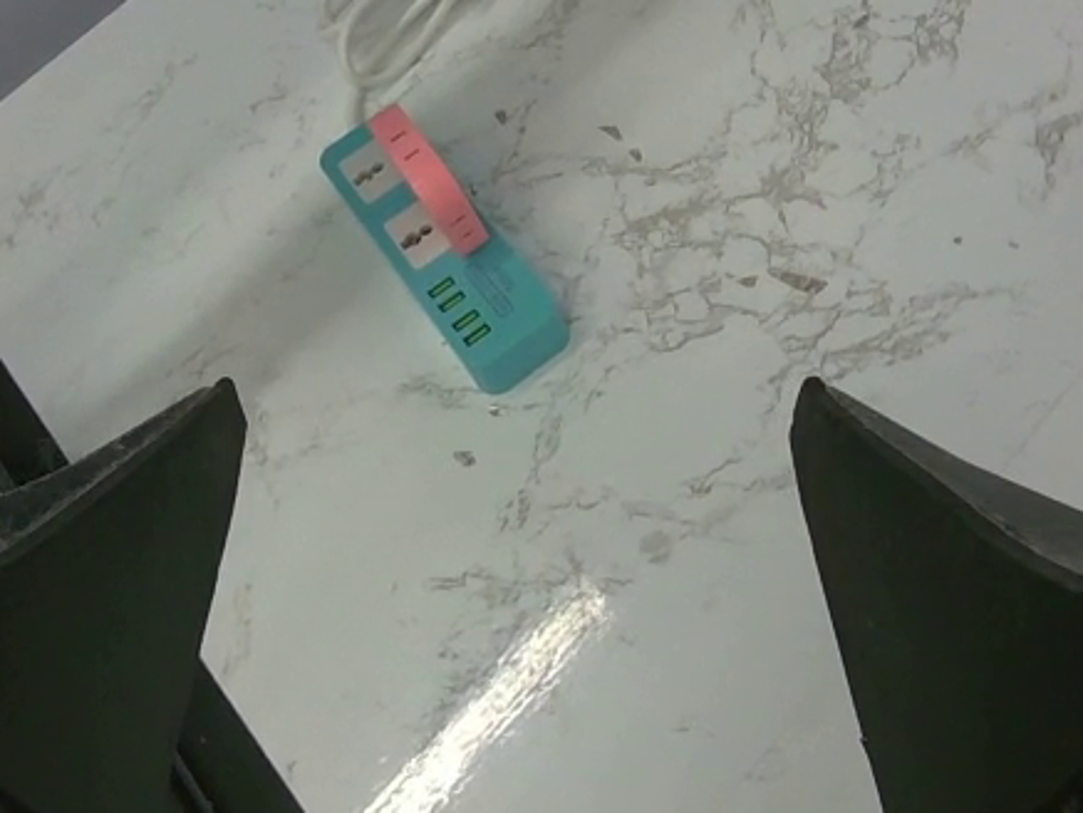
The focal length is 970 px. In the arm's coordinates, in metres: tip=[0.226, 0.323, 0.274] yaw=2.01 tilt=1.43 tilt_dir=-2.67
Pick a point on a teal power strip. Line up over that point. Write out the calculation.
Teal power strip: pixel (449, 261)
Going straight down, the gripper lands at: (681, 690)
Offset right in the image ~ -0.087 m
Offset up in the image ~ 0.182 m
Image right, in the arm's axes = (cos(yaw), sin(yaw)) = (cos(2.01), sin(2.01)) = (-0.425, 0.905)
Image up, in the arm's axes = (-sin(yaw), cos(yaw)) = (-0.905, -0.425)
Move = offset right * image right + offset up * image up = -0.087 * (-0.425, 0.905) + 0.182 * (-0.905, -0.425) = (-0.128, -0.156) m
Target = tip + move = (0.226, 0.323) + (-0.128, -0.156) = (0.098, 0.167) m
Distance to move = sqrt((-0.128)**2 + (-0.156)**2) = 0.202 m
Lined up before moving (within 0.02 m)? 0.202 >= 0.02, so no
